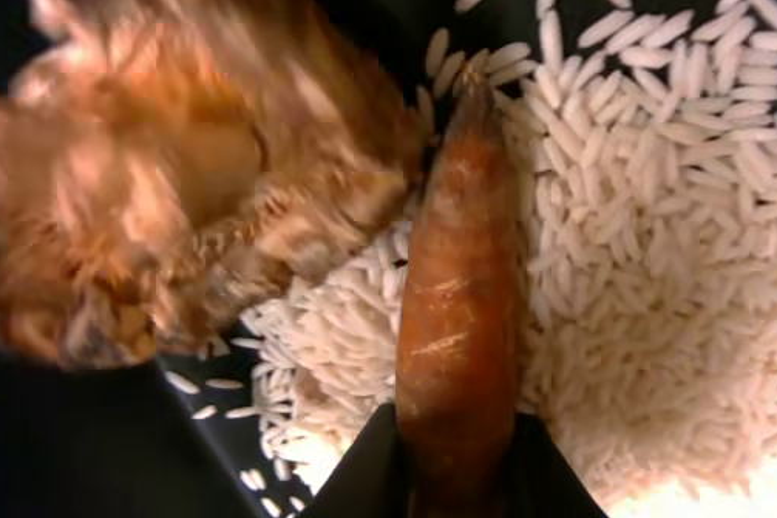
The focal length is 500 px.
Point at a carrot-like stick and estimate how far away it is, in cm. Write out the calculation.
Location: (458, 378)
Opposite edges: (404, 299), (518, 301)
Size in pixels = sqrt((518 - 404)**2 + (301 - 299)**2) = 114 px
Real size ~ 1.7 cm
Distance = focal length * real size / size in pixels = 500 * 1.7 / 114 = 7.5 cm
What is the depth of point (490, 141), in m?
0.066
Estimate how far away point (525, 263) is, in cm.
7.8
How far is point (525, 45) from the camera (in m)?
0.064
